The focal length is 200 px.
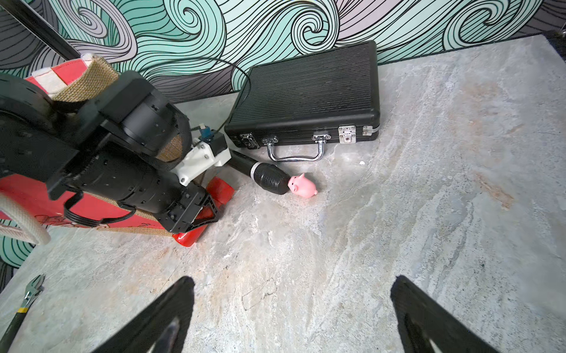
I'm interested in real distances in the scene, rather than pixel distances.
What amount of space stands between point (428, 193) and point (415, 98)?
0.189m

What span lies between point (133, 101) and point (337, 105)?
0.932 ft

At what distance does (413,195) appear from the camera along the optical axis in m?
0.294

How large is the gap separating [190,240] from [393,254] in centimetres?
32.0

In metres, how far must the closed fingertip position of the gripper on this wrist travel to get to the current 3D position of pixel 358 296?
0.203

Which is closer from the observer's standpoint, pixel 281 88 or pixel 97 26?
pixel 281 88

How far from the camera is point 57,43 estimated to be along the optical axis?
0.574m

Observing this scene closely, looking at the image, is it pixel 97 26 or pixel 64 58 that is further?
pixel 64 58

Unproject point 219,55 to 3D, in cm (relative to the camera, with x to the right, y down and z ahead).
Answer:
(-19.0, -30.7, 55.0)

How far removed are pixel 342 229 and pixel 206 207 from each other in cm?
23.0

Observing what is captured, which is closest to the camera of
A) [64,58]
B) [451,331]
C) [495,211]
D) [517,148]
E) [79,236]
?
[451,331]

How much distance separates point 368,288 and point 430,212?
0.424ft

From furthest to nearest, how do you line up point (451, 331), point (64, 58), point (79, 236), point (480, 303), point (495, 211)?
point (64, 58) > point (79, 236) > point (495, 211) > point (480, 303) > point (451, 331)

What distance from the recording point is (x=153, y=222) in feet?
1.138

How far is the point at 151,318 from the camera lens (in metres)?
0.071

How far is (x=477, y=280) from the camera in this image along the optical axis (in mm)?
227

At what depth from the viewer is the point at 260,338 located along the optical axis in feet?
0.853

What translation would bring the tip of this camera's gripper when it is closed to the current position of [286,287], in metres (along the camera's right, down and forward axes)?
(-0.003, 0.099, 0.187)

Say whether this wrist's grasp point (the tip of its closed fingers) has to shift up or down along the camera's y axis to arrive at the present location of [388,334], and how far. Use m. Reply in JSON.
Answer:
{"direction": "down", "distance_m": 0.120}

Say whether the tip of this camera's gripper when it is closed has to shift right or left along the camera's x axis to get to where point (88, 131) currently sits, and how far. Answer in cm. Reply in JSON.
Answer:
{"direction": "left", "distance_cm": 18.9}

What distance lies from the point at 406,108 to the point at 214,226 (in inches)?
16.26

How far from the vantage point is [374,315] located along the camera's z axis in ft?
0.780

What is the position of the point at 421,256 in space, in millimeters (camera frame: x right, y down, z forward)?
(170, 97, 254)

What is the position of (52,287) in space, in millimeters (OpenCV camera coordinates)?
(-487, 219, 411)

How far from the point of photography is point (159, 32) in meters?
0.530

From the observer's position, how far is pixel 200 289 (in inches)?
12.46

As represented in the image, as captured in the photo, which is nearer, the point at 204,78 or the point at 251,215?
the point at 251,215
